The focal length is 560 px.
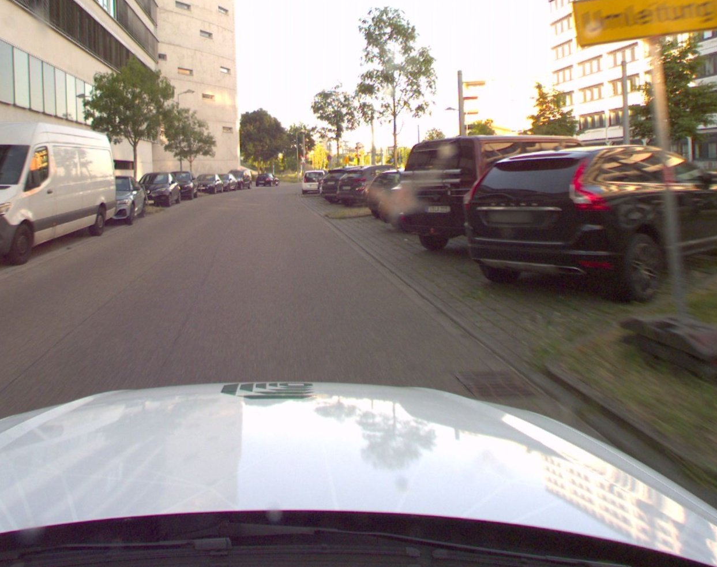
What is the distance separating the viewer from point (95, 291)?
686 centimetres

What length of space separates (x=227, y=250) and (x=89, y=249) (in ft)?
9.37

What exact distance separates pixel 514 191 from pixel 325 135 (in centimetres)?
2842

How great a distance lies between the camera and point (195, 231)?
13.8 m

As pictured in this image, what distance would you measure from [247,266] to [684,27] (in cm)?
648

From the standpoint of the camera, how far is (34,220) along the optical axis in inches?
355

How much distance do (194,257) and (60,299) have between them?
137 inches

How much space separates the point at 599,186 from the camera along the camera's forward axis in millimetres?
6296

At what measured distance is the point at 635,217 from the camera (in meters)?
6.49

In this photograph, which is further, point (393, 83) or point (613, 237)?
point (393, 83)

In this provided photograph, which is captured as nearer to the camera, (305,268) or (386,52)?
(305,268)

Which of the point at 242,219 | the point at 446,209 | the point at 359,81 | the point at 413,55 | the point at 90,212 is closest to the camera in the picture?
the point at 446,209

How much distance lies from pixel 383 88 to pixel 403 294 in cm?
1295

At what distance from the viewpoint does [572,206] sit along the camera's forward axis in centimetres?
619

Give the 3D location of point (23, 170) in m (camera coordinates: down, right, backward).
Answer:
(-1.82, -5.75, -8.62)

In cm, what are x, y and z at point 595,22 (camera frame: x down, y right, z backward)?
(-185, 167, -409)

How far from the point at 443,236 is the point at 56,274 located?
6.74m

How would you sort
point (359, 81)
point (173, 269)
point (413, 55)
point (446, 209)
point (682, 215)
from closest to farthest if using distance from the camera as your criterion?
1. point (682, 215)
2. point (173, 269)
3. point (446, 209)
4. point (413, 55)
5. point (359, 81)

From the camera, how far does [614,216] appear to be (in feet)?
20.2

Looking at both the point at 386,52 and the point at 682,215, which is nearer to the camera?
the point at 682,215

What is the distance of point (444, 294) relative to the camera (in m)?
7.10

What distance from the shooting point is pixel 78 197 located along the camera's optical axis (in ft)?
36.6

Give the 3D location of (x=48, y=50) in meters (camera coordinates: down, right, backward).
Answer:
(-9.55, -13.19, -20.69)
